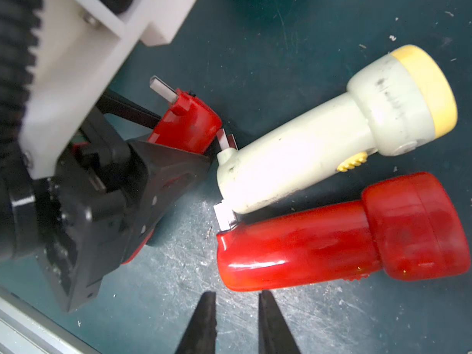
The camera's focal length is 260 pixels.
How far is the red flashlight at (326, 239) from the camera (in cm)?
12.4
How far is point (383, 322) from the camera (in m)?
0.152
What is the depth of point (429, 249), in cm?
11.1
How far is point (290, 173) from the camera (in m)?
0.142
